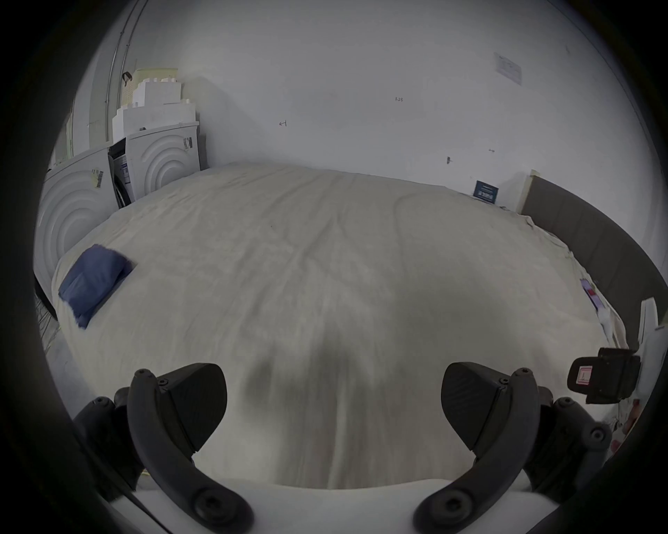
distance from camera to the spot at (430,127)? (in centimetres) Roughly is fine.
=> 82
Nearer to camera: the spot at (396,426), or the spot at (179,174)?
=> spot at (396,426)
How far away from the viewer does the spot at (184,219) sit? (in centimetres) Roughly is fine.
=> 39
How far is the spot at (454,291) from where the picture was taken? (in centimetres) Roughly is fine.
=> 28
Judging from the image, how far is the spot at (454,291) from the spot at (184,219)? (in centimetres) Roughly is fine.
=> 59
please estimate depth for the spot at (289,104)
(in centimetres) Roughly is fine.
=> 86
